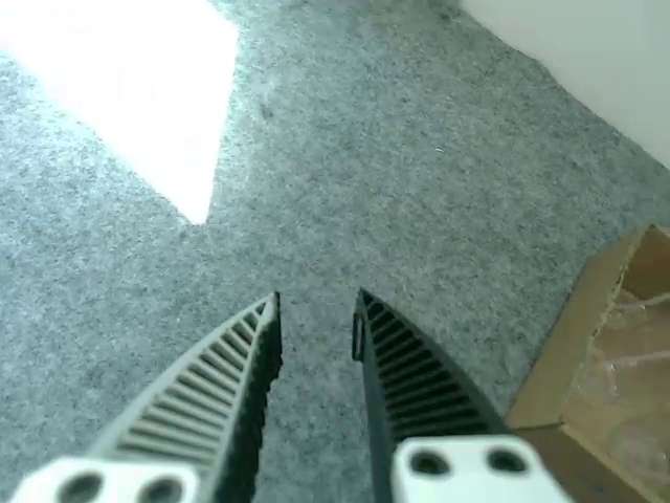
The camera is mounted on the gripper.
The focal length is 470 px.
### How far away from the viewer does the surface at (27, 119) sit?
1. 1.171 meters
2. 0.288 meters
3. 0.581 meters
2. 0.288 meters

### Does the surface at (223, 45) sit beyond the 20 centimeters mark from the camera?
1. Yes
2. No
1. Yes

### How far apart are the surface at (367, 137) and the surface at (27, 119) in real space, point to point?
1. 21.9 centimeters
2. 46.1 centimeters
1. 21.9 centimeters

